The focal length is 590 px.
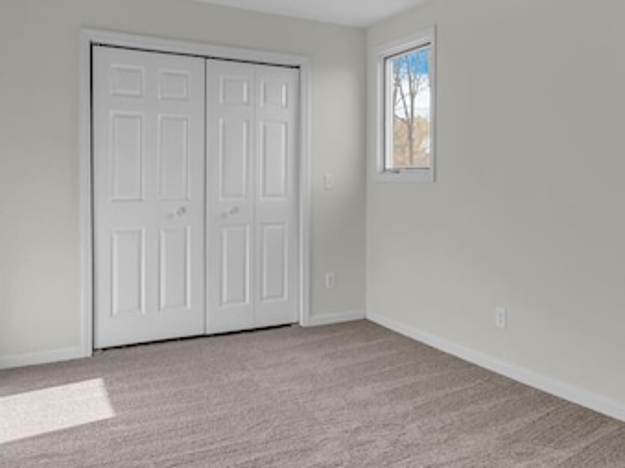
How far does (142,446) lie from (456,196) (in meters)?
2.41

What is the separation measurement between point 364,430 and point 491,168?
178 centimetres

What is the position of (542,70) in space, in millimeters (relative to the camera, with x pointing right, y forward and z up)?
(1319, 3187, 933)

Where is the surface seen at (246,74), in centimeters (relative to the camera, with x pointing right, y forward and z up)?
(-50, 448, 123)

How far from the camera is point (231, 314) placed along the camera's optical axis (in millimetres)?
4598

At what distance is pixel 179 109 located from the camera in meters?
4.29

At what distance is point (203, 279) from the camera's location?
4.49 m

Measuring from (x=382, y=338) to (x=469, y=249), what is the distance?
3.40 feet

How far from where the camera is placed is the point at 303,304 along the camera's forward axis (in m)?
4.82

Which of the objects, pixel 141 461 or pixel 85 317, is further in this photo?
pixel 85 317

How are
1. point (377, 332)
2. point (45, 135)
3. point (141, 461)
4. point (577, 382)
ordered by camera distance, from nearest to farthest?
point (141, 461), point (577, 382), point (45, 135), point (377, 332)

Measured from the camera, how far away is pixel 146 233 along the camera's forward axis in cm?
427

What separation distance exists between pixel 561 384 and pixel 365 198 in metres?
2.29

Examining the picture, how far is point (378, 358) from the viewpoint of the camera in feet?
12.9

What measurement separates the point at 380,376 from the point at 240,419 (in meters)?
0.95

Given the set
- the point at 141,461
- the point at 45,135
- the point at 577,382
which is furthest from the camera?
the point at 45,135

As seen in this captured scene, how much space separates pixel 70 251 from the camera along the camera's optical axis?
13.2ft

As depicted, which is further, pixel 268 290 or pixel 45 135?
pixel 268 290

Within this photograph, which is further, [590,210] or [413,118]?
[413,118]

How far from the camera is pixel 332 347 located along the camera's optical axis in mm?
4220

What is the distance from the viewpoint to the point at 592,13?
2864mm

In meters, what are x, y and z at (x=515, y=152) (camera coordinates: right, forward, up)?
(1.23, 3.42, 0.50)

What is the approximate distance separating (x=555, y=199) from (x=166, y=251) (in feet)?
8.86
